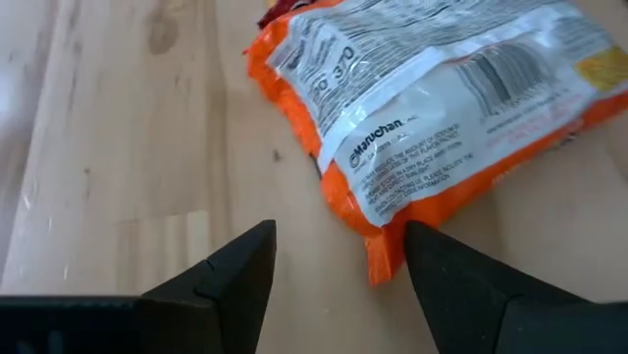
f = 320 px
Q1. Tell me the distance between the camera and the orange packet near (432,118). Answer in millimetres. No need to be exact.
A1. The orange packet near (432,118) sits about 105 mm away.

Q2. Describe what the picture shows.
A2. An orange and white Maruchan packet lies on a light wooden surface, with two black gripper fingers reaching in from the bottom edge.

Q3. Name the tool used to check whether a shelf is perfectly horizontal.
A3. A spirit level

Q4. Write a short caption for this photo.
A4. Gripper poised over a Maruchan packet

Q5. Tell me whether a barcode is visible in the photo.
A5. Yes, a barcode is visible on the packet.

Q6. How far from the camera would you say pixel (515,231) is in millimetres? No need to be exact.
A6. Approximately 128 mm.

